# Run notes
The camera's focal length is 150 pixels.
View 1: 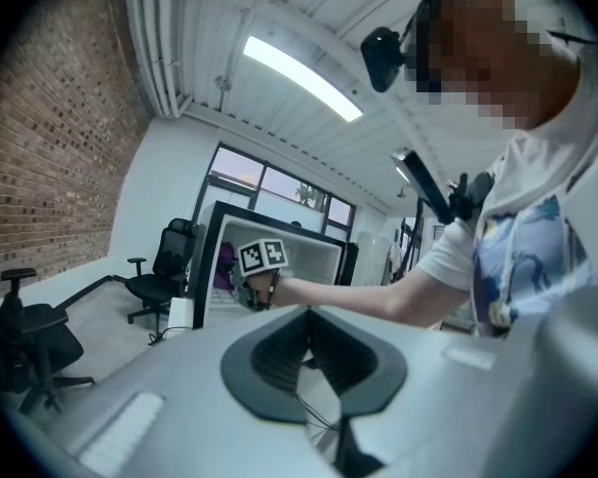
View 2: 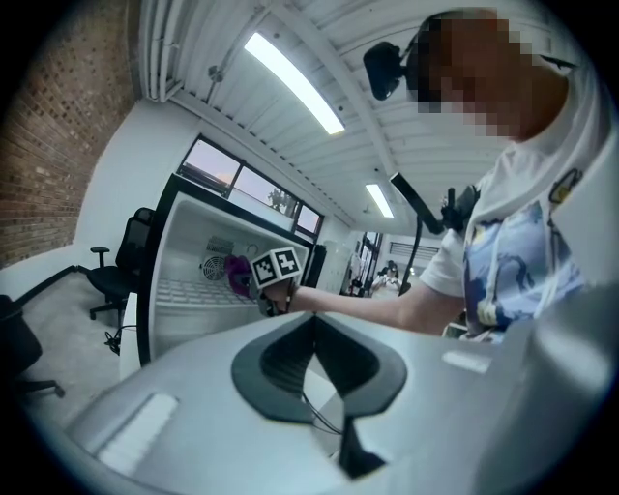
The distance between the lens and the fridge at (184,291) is 26 cm.
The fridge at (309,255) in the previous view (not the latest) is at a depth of 53 cm.
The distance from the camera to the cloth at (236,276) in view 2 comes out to 36 cm.
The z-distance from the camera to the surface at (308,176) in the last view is 278 cm.
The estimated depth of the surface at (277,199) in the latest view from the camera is 293 cm.
